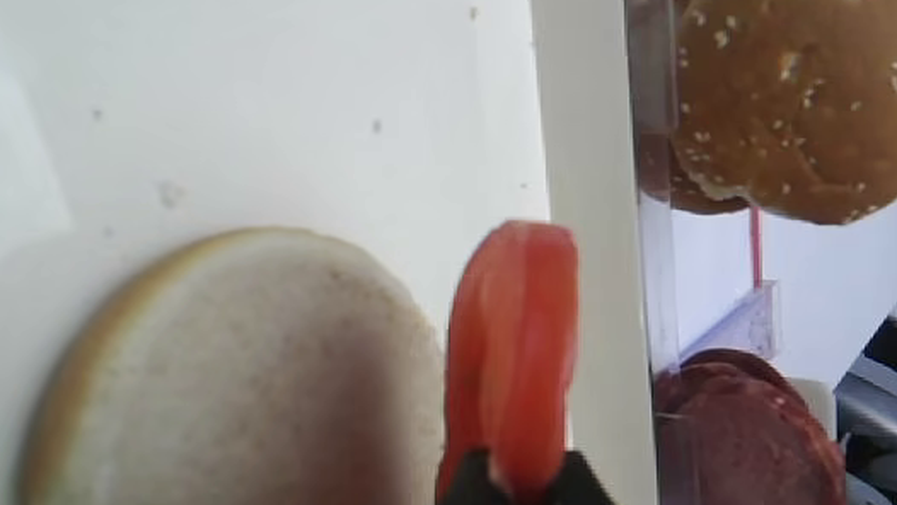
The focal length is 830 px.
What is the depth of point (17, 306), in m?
0.121
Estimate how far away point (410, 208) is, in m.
0.190
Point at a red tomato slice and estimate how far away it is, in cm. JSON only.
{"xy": [515, 348], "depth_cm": 10.5}
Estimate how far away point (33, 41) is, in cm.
12.1
